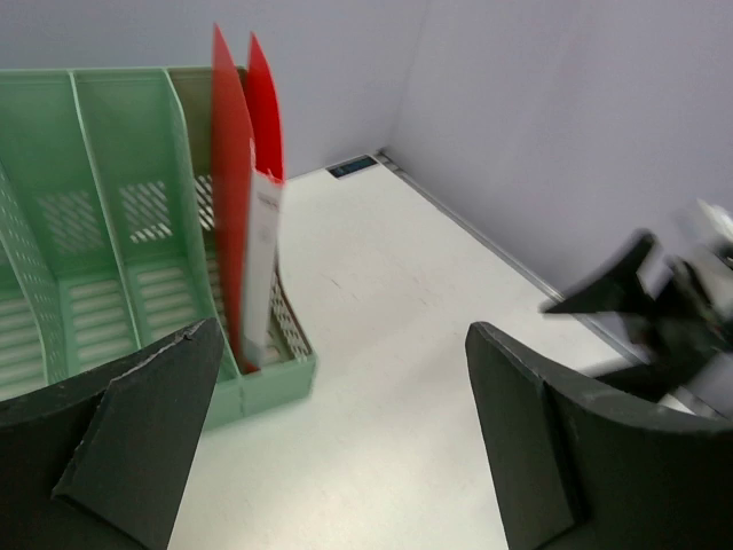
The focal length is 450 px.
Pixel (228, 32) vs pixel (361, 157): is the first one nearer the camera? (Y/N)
Y
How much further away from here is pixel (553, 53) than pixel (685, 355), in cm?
30.6 cm
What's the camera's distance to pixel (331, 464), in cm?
48.6 cm
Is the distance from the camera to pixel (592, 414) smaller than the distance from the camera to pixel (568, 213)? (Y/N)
Y
